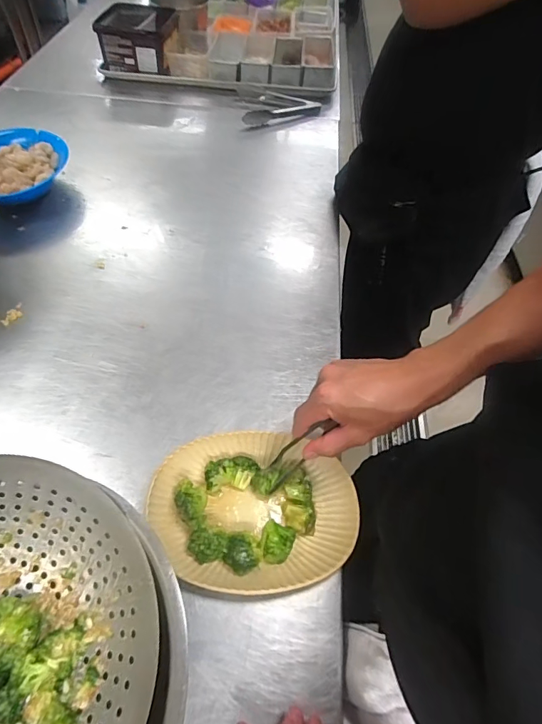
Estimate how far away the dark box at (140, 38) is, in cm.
112.6
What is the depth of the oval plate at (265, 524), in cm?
46.6
